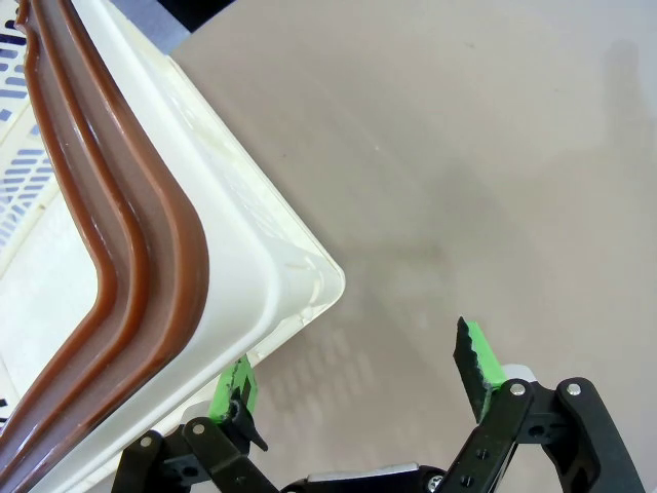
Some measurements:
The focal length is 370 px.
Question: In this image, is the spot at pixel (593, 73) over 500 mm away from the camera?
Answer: No

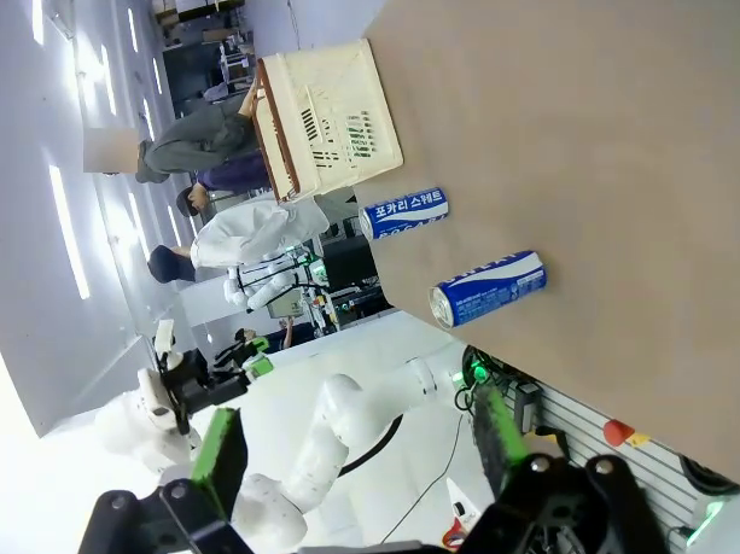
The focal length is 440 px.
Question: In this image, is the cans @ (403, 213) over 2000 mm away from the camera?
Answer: No

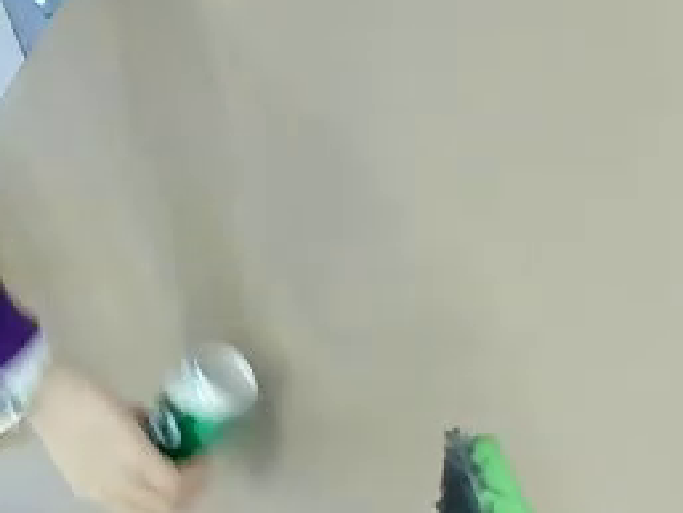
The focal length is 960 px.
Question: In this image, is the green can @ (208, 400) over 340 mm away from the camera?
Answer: Yes

